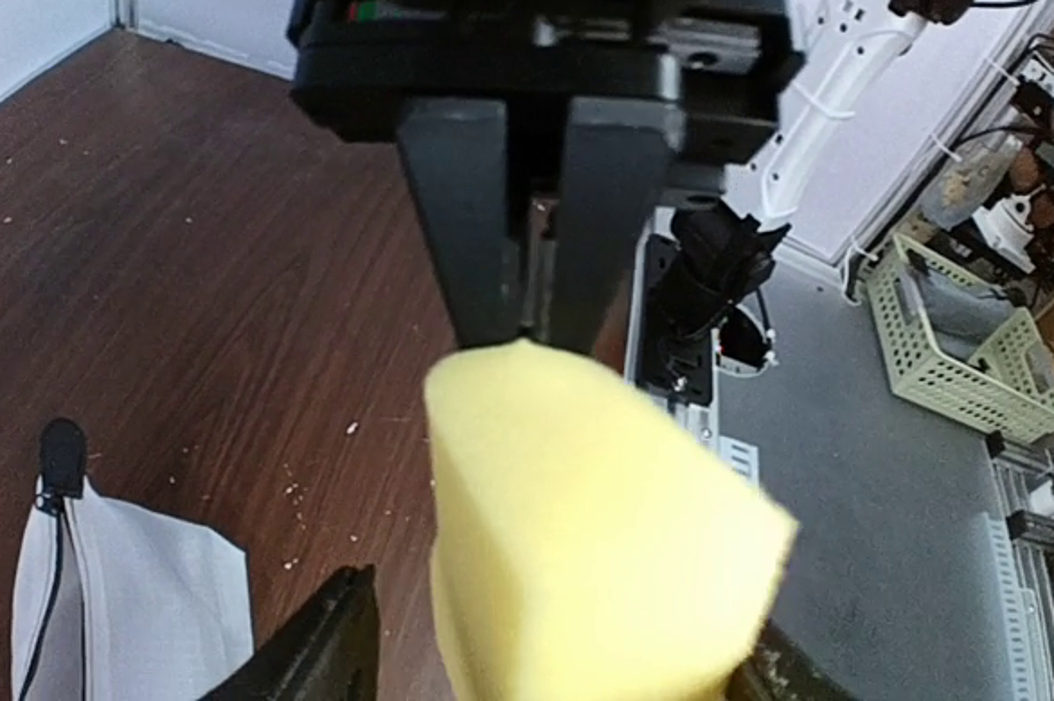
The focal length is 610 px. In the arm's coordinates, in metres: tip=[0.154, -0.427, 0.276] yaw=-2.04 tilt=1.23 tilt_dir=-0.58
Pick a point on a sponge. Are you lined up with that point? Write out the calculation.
Sponge: at (607, 561)
Where the gripper would land, going straight down: (531, 601)
Offset right in the picture ≈ -0.004 m
Offset up in the picture ≈ -0.007 m (measured parallel to the ground, though from here the point appears above the landing spot)
Picture right, in the arm's axes = (cos(yaw), sin(yaw)) = (cos(-2.04), sin(-2.04)) = (-0.452, -0.892)
Picture up, in the arm's axes = (-sin(yaw), cos(yaw)) = (0.892, -0.452)
Move = offset right × picture right + offset up × picture up = -0.004 × (-0.452, -0.892) + (-0.007) × (0.892, -0.452) = (-0.004, 0.007) m
Target = tip + move = (0.154, -0.427) + (-0.004, 0.007) = (0.150, -0.420) m
Distance to move = √((-0.004)² + 0.007²) = 0.008 m
Lined up (within 0.02 m)? 0.008 < 0.02, so yes
